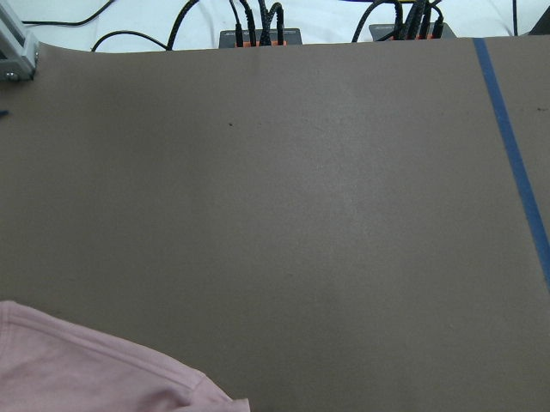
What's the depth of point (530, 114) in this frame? About 31.7 cm
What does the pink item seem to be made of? Fabric.
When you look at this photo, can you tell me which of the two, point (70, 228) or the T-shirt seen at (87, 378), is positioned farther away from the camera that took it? Point (70, 228)
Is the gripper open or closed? Can't tell; no gripper is visible.
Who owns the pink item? Can't tell from the photo.
